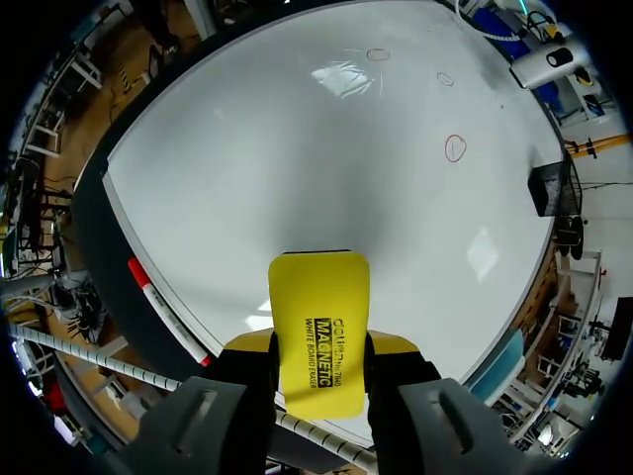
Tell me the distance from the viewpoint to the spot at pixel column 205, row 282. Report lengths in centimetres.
17.3cm.
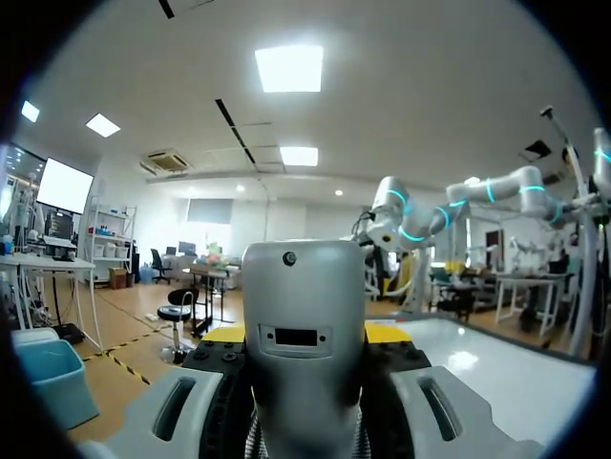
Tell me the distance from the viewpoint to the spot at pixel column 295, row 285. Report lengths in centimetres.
6.9cm.
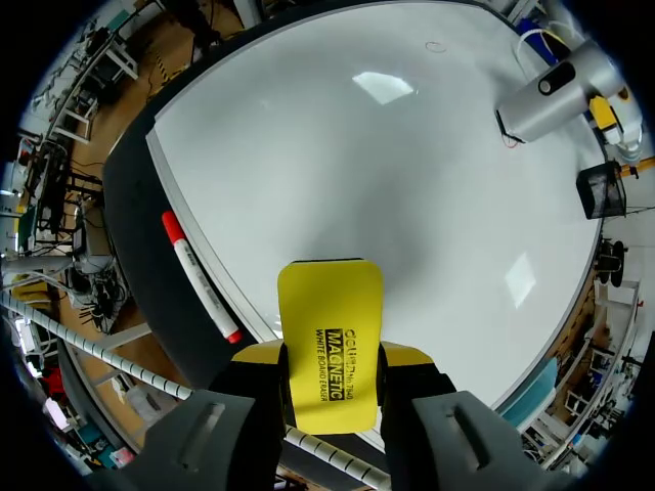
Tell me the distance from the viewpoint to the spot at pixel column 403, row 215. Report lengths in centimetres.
16.8cm.
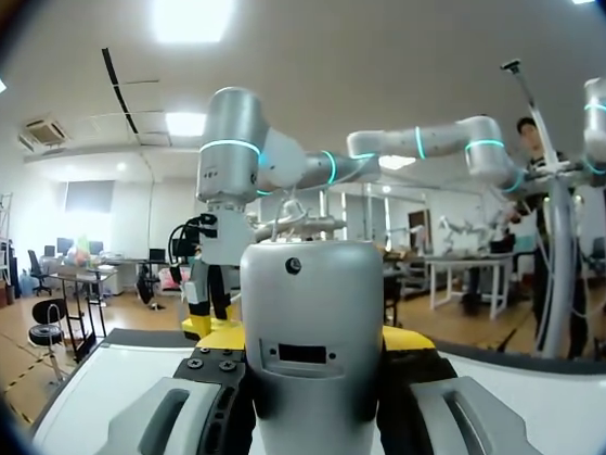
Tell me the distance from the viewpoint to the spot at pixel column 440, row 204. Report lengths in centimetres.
466.4cm.
